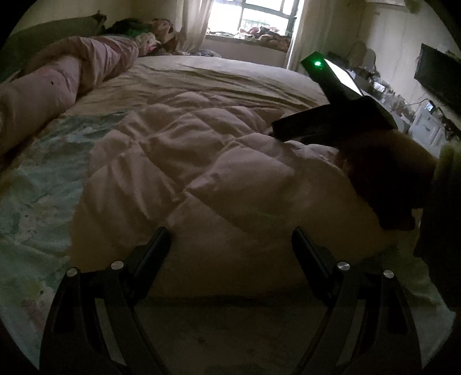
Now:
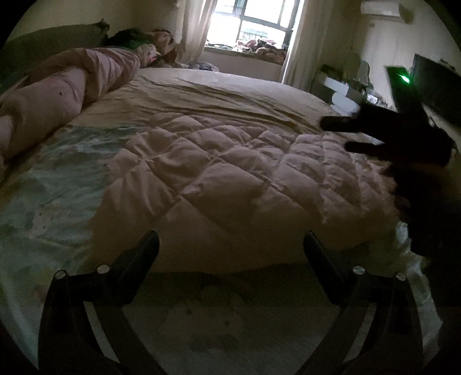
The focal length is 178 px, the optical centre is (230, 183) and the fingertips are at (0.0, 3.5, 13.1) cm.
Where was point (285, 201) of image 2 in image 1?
[325, 196]
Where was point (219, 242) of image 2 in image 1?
[241, 249]
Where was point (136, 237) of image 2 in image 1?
[130, 244]
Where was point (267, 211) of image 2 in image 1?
[305, 210]
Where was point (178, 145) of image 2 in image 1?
[183, 123]
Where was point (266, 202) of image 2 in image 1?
[303, 197]
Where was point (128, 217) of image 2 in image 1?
[115, 220]
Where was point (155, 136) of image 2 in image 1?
[154, 111]
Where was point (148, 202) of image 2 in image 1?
[140, 201]
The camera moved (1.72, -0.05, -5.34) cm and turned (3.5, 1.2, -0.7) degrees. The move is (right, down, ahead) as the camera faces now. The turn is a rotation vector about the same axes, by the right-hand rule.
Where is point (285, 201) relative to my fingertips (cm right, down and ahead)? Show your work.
Match in image 1: (325, 196)
Lens distortion: too large to triangulate
Depth by eye ~ 19.2 cm
Right of the camera ~ 6.2 cm
Down from the camera ~ 2.0 cm
Offset = (right, down, depth) - fingertips = (6.2, 2.0, 19.2) - (0.0, 3.5, 13.1) = (6.2, -1.5, 6.1) cm
Would closing now pinch that exact spot? no
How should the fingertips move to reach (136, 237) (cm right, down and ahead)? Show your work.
Match in image 1: (130, 244)
Lens distortion: too large to triangulate
Depth by eye ~ 15.7 cm
Right of the camera ~ -9.6 cm
Down from the camera ~ 5.5 cm
Offset = (right, down, depth) - fingertips = (-9.6, 5.5, 15.7) - (0.0, 3.5, 13.1) = (-9.6, 2.0, 2.6) cm
Would closing now pinch that exact spot? no
